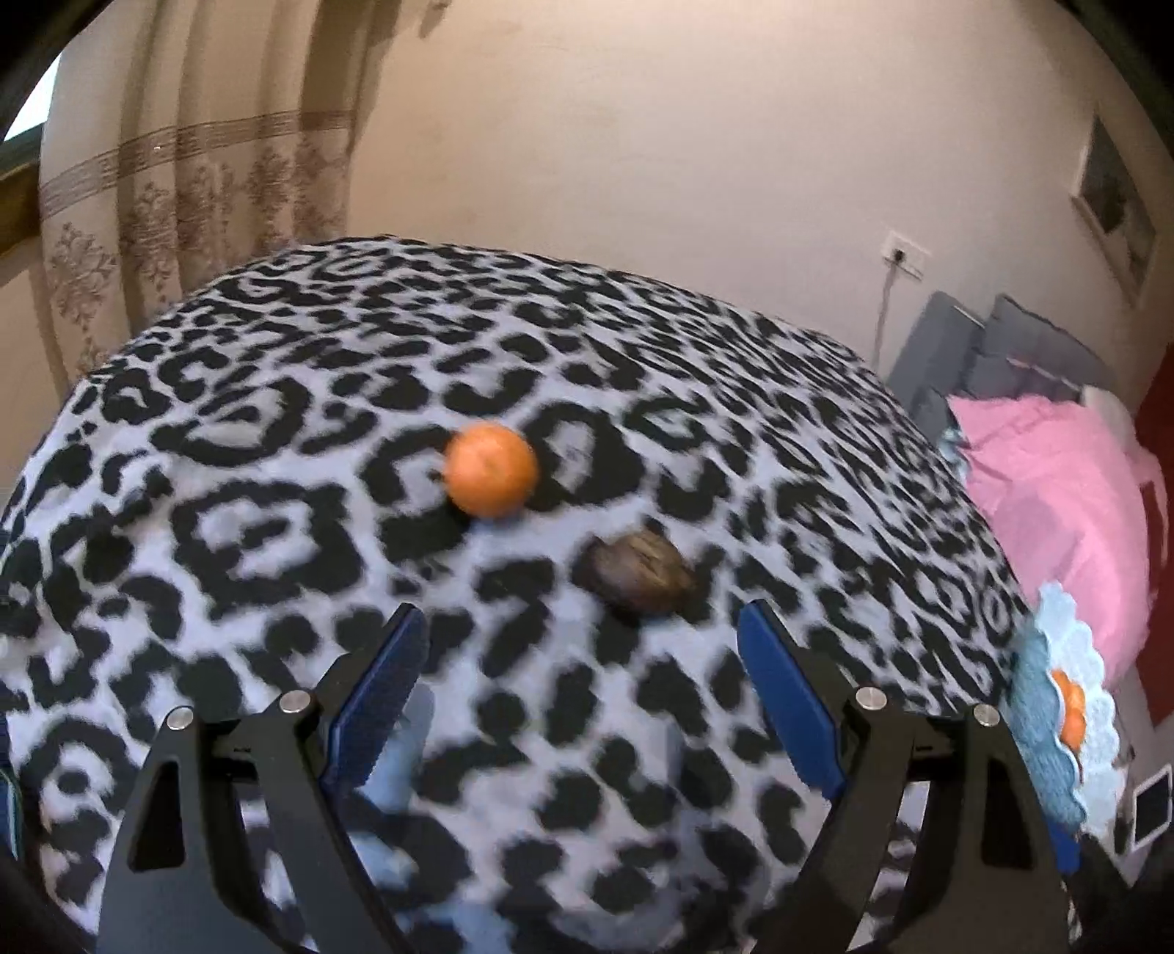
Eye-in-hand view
### Suppose another picture is butted against this photo's right edge. Is the wall socket nearer that shared border than the opposite edge?
yes

### Would it be a mistake to describe the orange located at (491, 465) as being to the left of the wall socket in this photo?
no

### Considering only the orange located at (491, 465) and the wall socket, is the orange located at (491, 465) in the foreground or the background?
the foreground

